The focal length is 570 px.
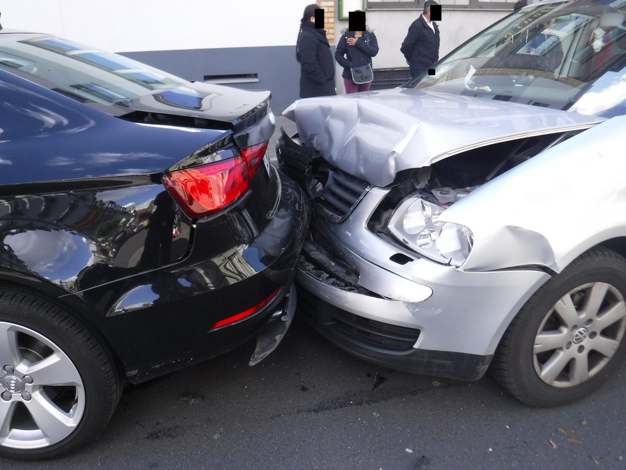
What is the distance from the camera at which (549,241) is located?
6.99 feet

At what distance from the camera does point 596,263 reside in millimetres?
2311

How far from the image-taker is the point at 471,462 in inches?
88.1

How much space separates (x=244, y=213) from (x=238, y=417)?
3.12ft

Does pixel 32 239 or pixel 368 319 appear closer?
pixel 32 239

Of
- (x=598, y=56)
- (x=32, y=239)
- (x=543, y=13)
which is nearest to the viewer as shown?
(x=32, y=239)

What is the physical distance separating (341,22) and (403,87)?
6034 millimetres

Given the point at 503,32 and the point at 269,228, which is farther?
the point at 503,32

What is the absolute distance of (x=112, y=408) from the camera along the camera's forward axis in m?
2.23

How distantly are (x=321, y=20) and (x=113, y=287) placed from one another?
5.60 m

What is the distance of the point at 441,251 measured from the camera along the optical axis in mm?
2251

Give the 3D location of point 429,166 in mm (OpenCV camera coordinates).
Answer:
(520, -307, 2531)

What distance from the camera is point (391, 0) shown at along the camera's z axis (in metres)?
10.2

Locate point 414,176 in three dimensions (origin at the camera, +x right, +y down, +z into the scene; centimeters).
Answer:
(48, -28, 271)

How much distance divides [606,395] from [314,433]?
1.36m

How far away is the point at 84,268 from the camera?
77.5 inches

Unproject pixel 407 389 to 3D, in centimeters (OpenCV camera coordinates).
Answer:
(45, 73, 269)

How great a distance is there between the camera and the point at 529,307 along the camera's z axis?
7.33 feet

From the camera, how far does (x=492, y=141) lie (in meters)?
2.36

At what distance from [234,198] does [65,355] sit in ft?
2.79

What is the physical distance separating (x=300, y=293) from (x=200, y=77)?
275 inches

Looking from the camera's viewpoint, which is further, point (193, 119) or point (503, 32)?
point (503, 32)

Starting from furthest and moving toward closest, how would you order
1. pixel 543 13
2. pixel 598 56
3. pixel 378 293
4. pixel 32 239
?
1. pixel 543 13
2. pixel 598 56
3. pixel 378 293
4. pixel 32 239
